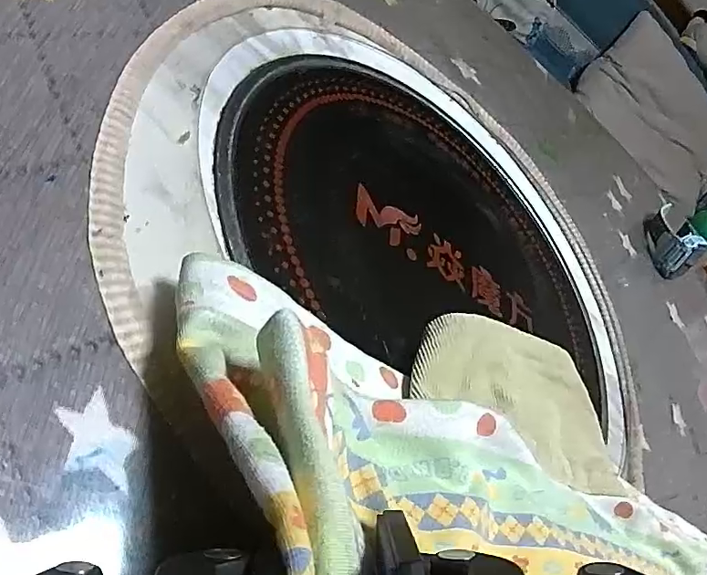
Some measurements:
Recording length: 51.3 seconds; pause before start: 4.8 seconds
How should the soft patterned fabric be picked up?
Pinch a raised fold and lift
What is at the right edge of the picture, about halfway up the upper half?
A small open container
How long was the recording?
The recording was 51.3 seconds long.
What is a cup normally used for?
A cup is normally used to hold drinks.
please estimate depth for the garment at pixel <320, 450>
approx. 14 centimetres
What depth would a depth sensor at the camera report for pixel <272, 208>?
approx. 24 centimetres
